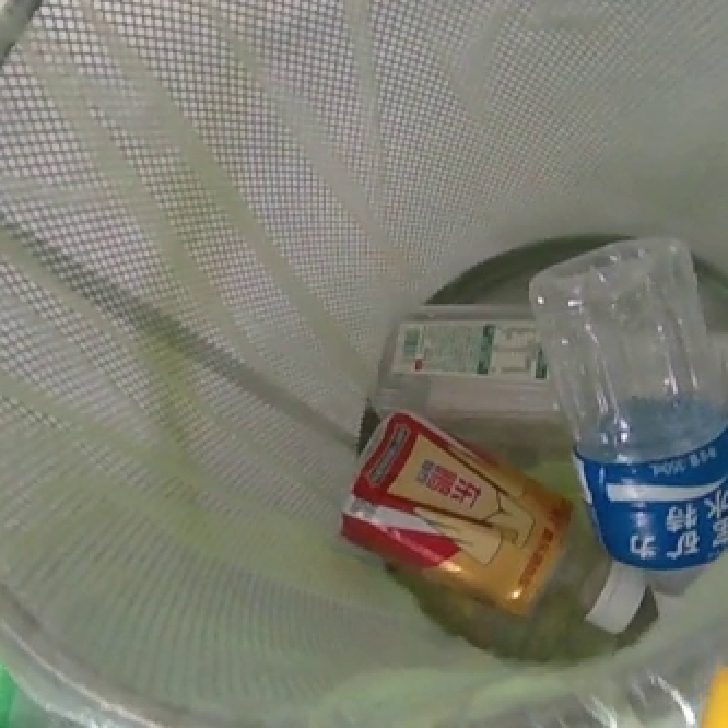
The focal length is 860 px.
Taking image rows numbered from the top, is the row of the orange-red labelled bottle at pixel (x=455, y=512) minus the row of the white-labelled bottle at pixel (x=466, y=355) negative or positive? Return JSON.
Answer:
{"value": "positive"}
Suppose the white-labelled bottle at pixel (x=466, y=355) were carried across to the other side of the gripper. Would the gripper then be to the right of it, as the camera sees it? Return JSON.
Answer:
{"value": "yes"}
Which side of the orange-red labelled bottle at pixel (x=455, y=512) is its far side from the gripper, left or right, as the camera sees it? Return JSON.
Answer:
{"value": "right"}
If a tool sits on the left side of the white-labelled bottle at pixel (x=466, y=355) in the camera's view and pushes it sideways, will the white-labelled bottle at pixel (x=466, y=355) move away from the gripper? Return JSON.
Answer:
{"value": "yes"}
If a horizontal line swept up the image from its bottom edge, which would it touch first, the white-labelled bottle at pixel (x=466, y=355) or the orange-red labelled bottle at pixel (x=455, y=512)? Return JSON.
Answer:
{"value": "the orange-red labelled bottle"}
